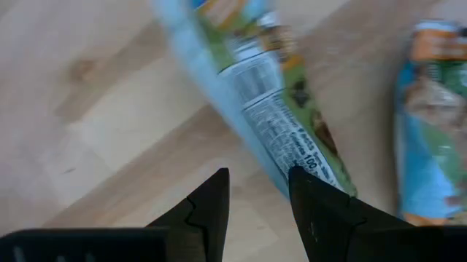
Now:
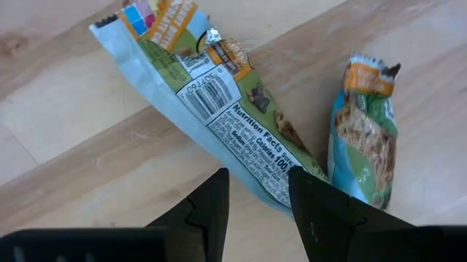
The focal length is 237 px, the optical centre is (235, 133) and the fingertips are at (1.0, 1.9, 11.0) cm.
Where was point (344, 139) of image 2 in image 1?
[416, 116]
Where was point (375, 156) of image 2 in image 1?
[456, 132]
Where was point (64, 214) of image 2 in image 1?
[138, 216]
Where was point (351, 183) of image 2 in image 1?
[426, 164]
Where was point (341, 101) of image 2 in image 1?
[408, 75]
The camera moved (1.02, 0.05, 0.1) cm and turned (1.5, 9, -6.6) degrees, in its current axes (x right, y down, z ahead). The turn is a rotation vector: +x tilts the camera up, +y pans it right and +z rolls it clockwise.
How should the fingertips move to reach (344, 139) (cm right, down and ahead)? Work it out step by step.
Same point in image 1: (416, 116)
Lens distortion: small, but the parallax is too slight for a reliable depth
Depth by eye ≈ 11.0 cm
Right of the camera = (x − centre x) × depth ÷ focal length = (344 − 235) × 11.0 ÷ 237 = 5.1 cm
Down from the camera = (y − centre y) × depth ÷ focal length = (139 − 133) × 11.0 ÷ 237 = 0.3 cm
Offset = (right, down, depth) − fingertips = (5.1, 0.3, 11.0) − (1.0, 1.9, 11.0) = (4.1, -1.6, 0.0) cm
Between the fingers? maybe
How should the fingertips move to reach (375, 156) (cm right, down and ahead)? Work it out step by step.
Same point in image 1: (456, 132)
Lens distortion: small
Corrected for the turn = (456, 132) rotated by (-1.5, -9, 6.6) degrees = (394, 158)
Shift in x = 394 − 375 = 19 px
Pixels from centre = 394 − 235 = 159 px
Depth = (focal length × move right − pixels from centre × move ahead) ÷ shift = (237 × 1.02 − 159 × 0.1) ÷ 19 = (241.74 − 15.9) ÷ 19 = 225.84 ÷ 19 = 11.9 cm
Right of the camera = (x − centre x) × depth ÷ focal length = (375 − 235) × 11.9 ÷ 237 = 7.0 cm
Down from the camera = (y − centre y) × depth ÷ focal length = (156 − 133) × 11.9 ÷ 237 = 1.2 cm
Offset = (right, down, depth) − fingertips = (7.0, 1.2, 11.9) − (1.0, 1.9, 11.0) = (6.0, -0.7, 0.9) cm
Between the fingers? no
